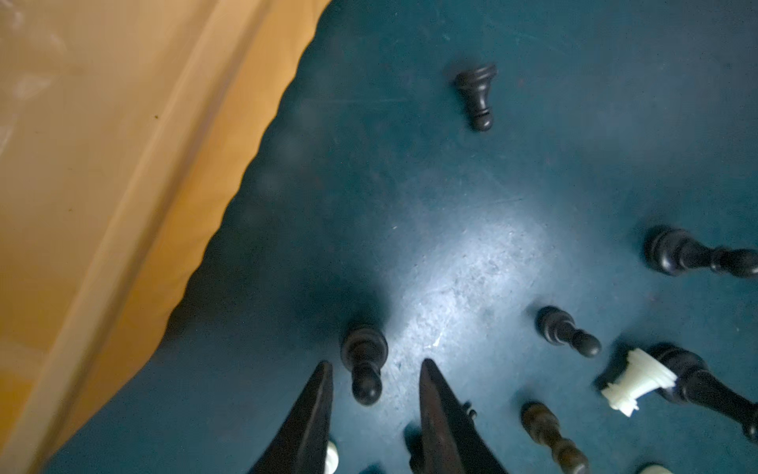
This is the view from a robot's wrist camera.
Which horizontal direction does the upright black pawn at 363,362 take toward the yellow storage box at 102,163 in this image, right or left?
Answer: left
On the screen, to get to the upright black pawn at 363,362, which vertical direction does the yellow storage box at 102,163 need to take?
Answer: down
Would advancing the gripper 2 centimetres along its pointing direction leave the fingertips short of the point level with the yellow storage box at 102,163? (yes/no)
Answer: yes
